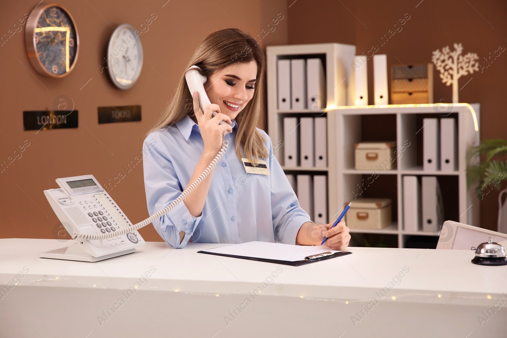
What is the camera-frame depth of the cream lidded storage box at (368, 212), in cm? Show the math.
Edges: (345, 215), (391, 215)
Actual size across the line of sight ≈ 34.7 cm
Apparent size = 391 − 345 = 46 px
Focal length ≈ 510 px
Depth = focal length × actual size / apparent size = 510 × 34.7 / 46 = 384.7 cm
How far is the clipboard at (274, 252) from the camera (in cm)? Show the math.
Edges: (198, 251), (350, 252)
Actual size across the line of sight ≈ 37.2 cm
Apparent size = √((350 − 198)² + (252 − 251)²) = 152 px
Depth = focal length × actual size / apparent size = 510 × 37.2 / 152 = 124.8 cm
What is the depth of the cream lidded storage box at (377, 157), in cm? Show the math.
Edges: (354, 155), (395, 155)
Actual size across the line of sight ≈ 30.4 cm
Apparent size = 395 − 354 = 41 px
Depth = focal length × actual size / apparent size = 510 × 30.4 / 41 = 378.1 cm
